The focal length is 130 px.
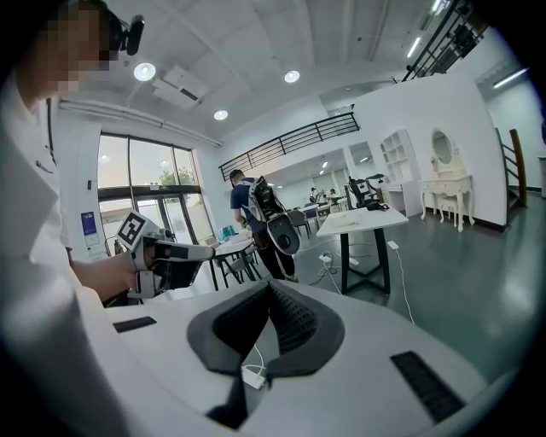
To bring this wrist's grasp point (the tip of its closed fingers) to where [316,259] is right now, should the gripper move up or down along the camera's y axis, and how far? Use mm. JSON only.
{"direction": "down", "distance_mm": 704}

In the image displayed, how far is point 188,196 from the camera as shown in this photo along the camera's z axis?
441.6 cm

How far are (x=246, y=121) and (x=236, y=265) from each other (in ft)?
20.105

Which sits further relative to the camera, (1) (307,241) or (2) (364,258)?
(1) (307,241)

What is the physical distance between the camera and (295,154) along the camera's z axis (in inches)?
187.40

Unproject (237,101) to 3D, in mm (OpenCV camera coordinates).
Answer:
(-1332, -4667, 4118)

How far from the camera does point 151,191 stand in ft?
9.810

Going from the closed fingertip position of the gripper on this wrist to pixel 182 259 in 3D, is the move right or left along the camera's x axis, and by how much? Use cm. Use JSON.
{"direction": "left", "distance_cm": 14.9}

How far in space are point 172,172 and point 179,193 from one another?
0.845 metres

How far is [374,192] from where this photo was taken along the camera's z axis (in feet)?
11.224

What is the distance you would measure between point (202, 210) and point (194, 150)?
104.66 inches

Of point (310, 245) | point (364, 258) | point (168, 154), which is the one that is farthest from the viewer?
point (168, 154)

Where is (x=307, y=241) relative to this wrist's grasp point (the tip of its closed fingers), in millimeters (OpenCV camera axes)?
(951, 585, 3072)

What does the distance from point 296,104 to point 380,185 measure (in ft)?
15.116

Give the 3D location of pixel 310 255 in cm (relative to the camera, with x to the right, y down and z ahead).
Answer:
(76.4, 76.4, 236.9)

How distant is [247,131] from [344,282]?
6.428 meters

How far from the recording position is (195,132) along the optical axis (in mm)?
4327

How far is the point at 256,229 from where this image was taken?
150.7 cm

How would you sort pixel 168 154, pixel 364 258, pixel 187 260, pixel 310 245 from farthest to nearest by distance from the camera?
pixel 168 154
pixel 310 245
pixel 364 258
pixel 187 260

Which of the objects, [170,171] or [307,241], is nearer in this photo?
[307,241]

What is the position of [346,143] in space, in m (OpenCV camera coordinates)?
(2.870, -2.721, 4.064)

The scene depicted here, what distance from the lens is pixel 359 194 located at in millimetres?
2979

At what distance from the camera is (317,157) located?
478.1 cm

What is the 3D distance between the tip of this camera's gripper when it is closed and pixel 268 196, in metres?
1.299

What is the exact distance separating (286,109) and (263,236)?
18.907 ft

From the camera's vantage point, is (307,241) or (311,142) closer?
(307,241)

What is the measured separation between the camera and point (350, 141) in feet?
13.122
